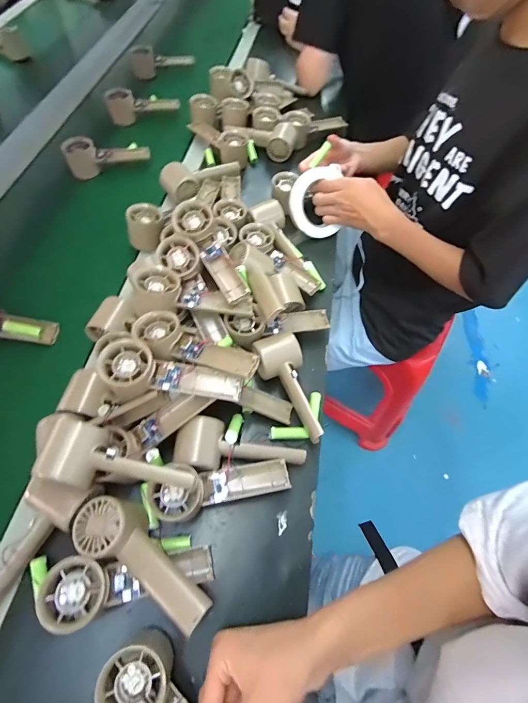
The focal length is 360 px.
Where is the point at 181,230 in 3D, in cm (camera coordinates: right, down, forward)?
(-11.5, -16.9, 49.6)

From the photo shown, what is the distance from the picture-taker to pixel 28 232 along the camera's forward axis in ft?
2.310

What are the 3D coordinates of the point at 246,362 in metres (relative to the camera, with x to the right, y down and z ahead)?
(-0.020, 0.013, 0.420)

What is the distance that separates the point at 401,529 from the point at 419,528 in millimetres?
58

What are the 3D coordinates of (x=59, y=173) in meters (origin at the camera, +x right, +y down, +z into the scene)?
(-0.427, -0.372, 0.745)

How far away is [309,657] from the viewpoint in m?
0.302

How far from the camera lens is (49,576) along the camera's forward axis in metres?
0.342

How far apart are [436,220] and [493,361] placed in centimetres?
109.5

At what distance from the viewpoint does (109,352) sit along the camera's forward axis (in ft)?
1.306

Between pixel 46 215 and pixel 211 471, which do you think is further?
pixel 46 215

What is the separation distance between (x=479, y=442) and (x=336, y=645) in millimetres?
1205

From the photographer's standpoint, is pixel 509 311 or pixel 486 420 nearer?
pixel 486 420

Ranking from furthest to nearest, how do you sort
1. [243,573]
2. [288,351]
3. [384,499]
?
[384,499] → [288,351] → [243,573]

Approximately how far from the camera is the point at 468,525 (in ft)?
1.121

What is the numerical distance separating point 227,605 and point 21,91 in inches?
57.20

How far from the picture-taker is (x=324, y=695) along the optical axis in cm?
47.5

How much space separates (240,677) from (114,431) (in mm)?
259

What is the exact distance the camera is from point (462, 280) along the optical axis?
58.4cm

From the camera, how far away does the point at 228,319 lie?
506 mm

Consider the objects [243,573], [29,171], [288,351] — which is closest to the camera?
[243,573]

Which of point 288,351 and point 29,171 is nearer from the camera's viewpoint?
point 288,351

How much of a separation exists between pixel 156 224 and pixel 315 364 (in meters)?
0.353

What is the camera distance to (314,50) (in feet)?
2.741
